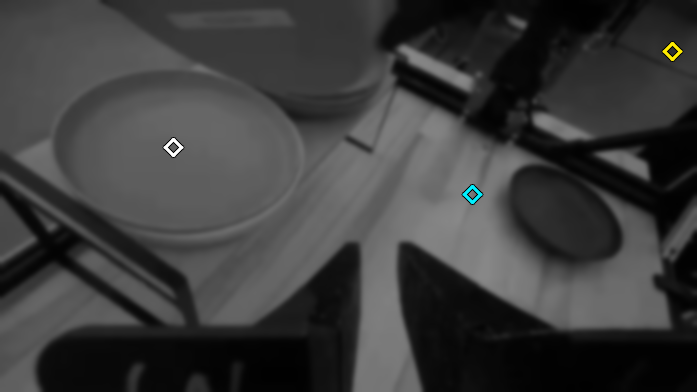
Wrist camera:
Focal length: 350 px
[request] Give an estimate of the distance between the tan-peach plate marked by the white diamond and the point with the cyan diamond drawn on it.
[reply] Best guess: 46.9 cm.
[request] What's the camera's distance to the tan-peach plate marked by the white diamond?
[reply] About 30.2 cm from the camera.
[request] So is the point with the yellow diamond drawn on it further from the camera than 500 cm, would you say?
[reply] no
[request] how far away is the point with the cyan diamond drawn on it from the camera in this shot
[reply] It's roughly 60.2 cm from the lens.
